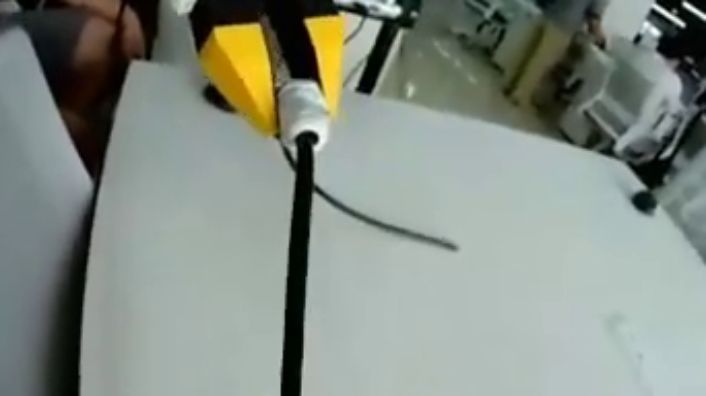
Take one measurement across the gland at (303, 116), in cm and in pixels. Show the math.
True size ≈ 1.9 cm
Opposite edges: (280, 118), (329, 114)
Size in the image = sqrt((329 - 280)^2 + (118 - 114)^2) = 49 px
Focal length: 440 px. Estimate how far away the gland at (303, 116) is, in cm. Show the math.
Distance = focal length * true size / size in the image = 440 * 1.9 / 49 = 17.1 cm
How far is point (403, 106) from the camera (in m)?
0.699
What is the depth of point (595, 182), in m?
0.796
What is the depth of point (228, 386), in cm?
27.1
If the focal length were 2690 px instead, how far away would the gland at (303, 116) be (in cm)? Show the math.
Distance = focal length * true size / size in the image = 2690 * 1.9 / 49 = 104.3 cm
